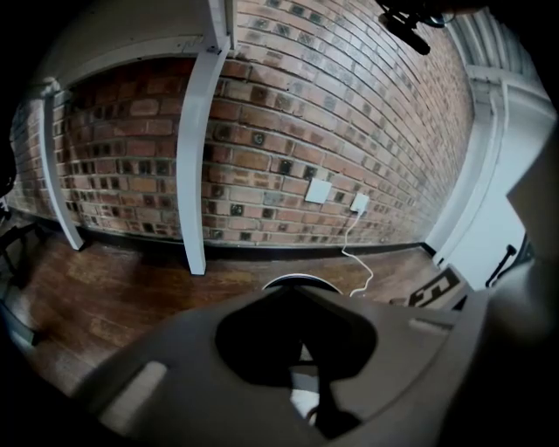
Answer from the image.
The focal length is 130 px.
Input: Which is closer to where the photo was taken from, the white table leg at pixel (196, 156) or the surface at (349, 163)? Reply in plain English.
Output: For the white table leg at pixel (196, 156) versus the surface at (349, 163), closer to the camera is the white table leg at pixel (196, 156).
Input: From this vantage point, how far off is the surface at (238, 274)? No need to be exact. Reply in plain English.
Output: In camera coordinates, the surface at (238, 274) has a depth of 48 centimetres.
Input: I need the actual distance from the surface at (216, 179) to the white table leg at pixel (196, 156), not the on-screen one. No need to be exact. Reply in plain English.
Output: Going straight from the surface at (216, 179) to the white table leg at pixel (196, 156) covers 12 centimetres.
Input: From the camera, how far is the surface at (251, 167)? No need to be exact. Reply in plain English.
Output: From the lens, the surface at (251, 167) is about 36 centimetres away.
